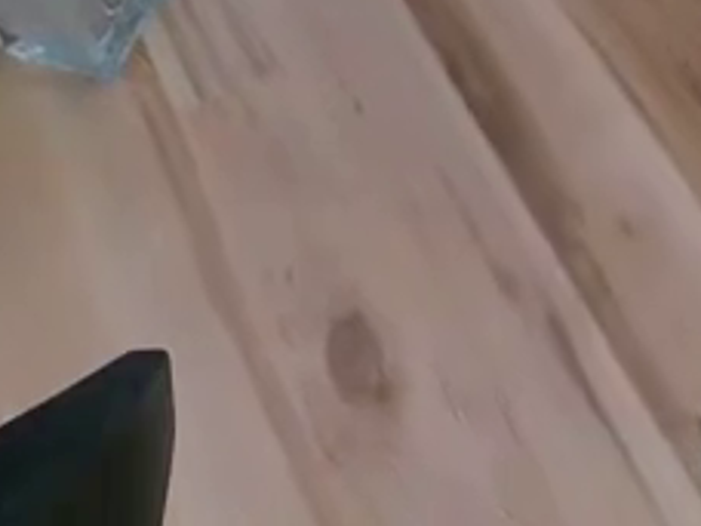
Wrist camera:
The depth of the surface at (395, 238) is 304 millimetres.
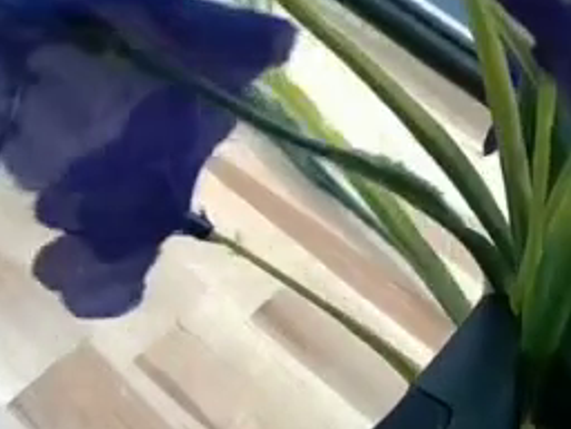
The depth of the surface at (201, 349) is 339 millimetres.
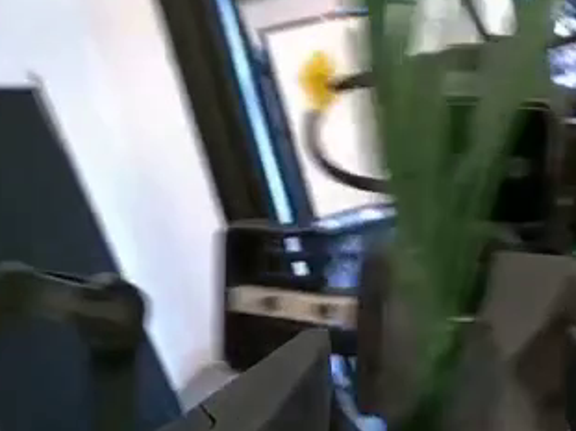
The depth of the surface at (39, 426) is 2244 millimetres.
